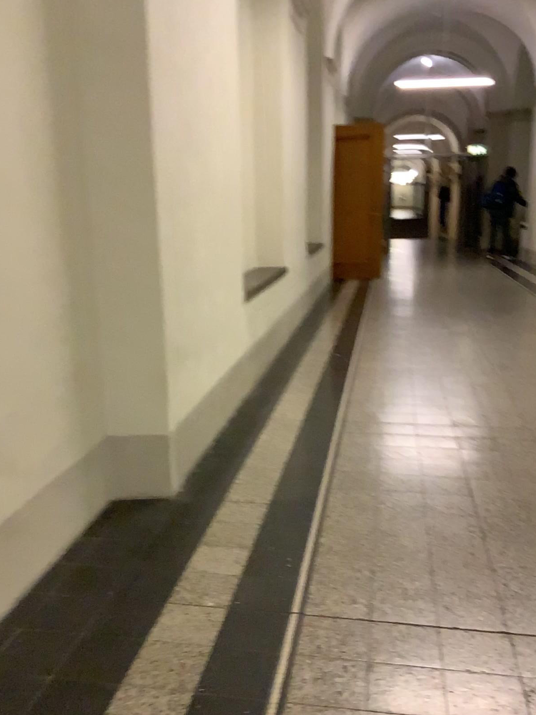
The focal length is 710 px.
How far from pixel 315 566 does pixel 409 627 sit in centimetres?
46

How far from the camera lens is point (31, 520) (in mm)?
2362

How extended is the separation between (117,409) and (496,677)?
69.6 inches

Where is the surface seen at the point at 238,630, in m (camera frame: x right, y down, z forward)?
(-0.09, 0.82, 2.13)

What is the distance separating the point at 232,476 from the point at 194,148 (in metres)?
1.58

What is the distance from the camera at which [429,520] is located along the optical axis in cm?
285

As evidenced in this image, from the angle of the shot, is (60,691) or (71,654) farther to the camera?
(71,654)

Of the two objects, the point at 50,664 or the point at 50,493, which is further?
the point at 50,493

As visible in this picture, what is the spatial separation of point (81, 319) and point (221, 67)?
162 centimetres

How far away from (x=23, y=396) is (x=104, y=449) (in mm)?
715

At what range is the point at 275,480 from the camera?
3.34m

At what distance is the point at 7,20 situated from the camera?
2207 millimetres

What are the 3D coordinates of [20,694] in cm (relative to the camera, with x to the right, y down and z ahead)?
(-65, 89, 184)

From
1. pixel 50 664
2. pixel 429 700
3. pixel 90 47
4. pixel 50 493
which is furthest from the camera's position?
pixel 90 47

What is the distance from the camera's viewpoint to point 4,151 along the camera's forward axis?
217cm

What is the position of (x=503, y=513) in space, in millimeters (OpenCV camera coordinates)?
(976, 647, 2955)

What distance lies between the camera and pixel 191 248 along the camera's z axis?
3.41m

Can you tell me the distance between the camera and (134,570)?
2.48 m

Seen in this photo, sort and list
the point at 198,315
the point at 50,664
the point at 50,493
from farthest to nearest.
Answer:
1. the point at 198,315
2. the point at 50,493
3. the point at 50,664

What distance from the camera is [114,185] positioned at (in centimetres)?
285

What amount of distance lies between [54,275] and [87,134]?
0.64 metres

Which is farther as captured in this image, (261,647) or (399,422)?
(399,422)

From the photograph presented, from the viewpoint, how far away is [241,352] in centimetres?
446
